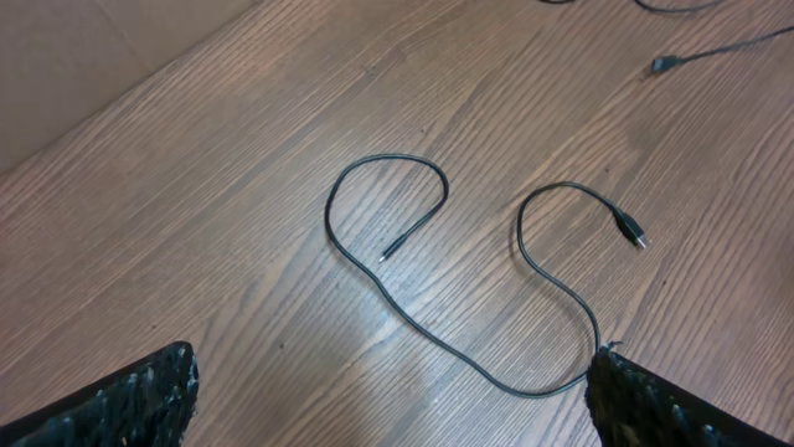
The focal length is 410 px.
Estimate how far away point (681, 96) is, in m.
0.492
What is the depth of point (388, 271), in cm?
40.9
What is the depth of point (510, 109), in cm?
46.9
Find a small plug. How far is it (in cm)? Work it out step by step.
Location: (633, 231)
Edges: (615, 213), (647, 246)
Span in pixels = √((647 - 615)² + (246 - 213)²) = 46 px
Physical span ≈ 4.9 cm
Depth = focal length · physical span / span in pixels = 410 · 4.9 / 46 = 43.7 cm
